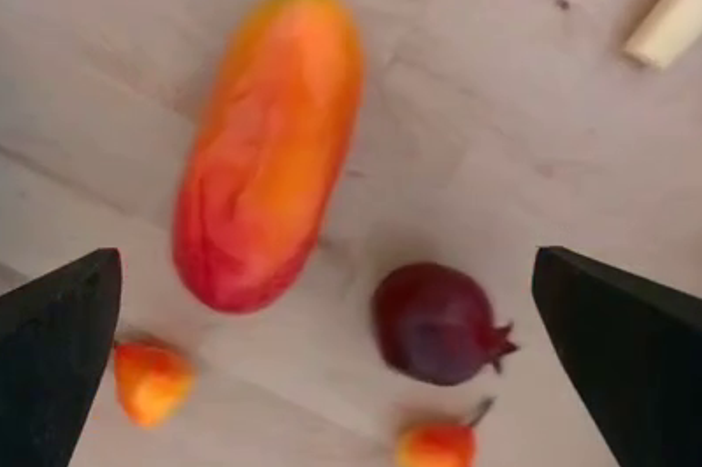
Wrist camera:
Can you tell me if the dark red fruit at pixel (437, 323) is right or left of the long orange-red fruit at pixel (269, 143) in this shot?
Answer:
right
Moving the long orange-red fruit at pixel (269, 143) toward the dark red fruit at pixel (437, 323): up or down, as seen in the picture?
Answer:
down
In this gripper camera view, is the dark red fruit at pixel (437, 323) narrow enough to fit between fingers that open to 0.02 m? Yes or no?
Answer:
No.
